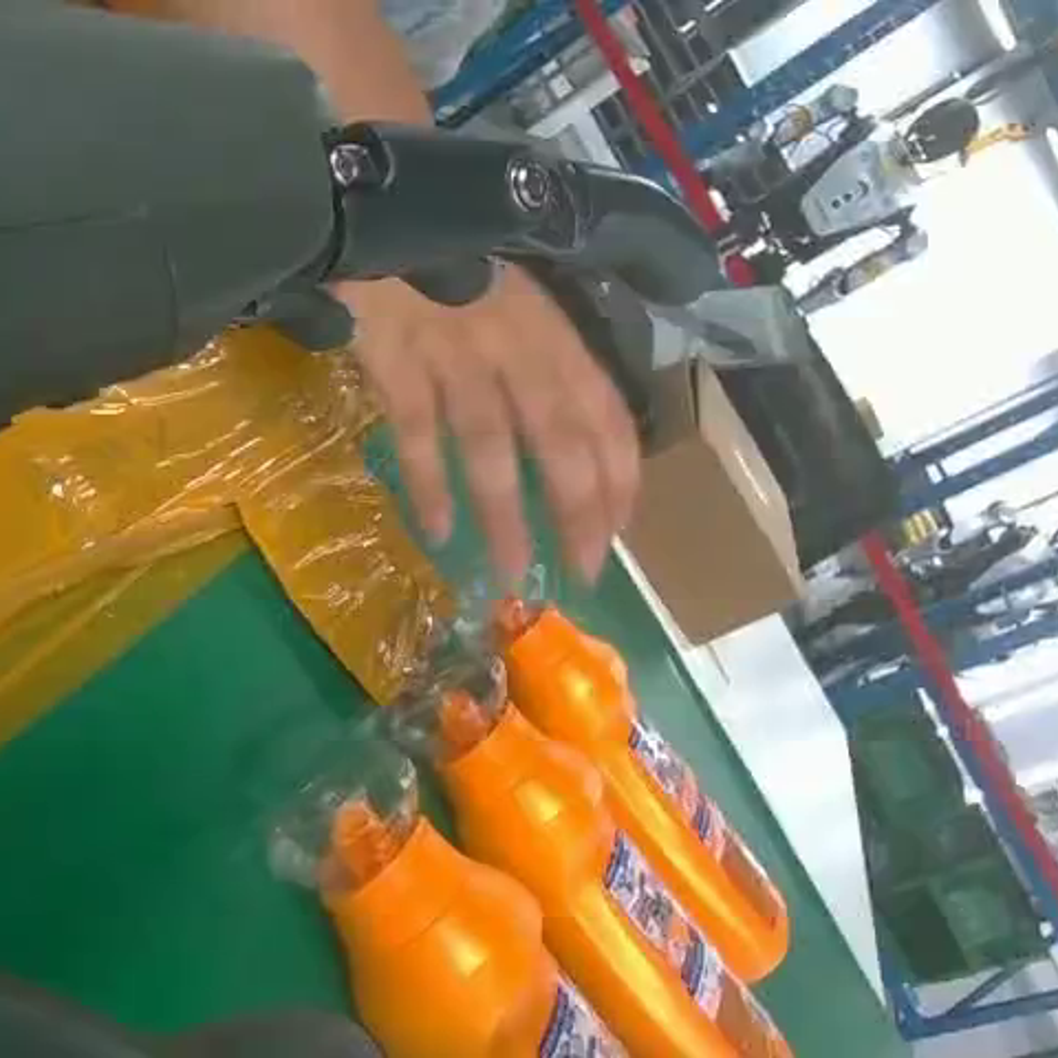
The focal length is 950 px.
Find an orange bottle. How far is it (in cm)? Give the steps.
Position in the image: (567, 677)
Endpoints: (506, 605), (786, 948)
Size in the image = sqrt((786 - 506)**2 + (948 - 605)**2) = 443 px
Real size ~ 25.9 cm
Depth = focal length * real size / size in the image = 950 * 25.9 / 443 = 55.5 cm
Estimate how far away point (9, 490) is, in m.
0.324
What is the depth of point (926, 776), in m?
2.047
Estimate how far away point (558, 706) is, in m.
0.499
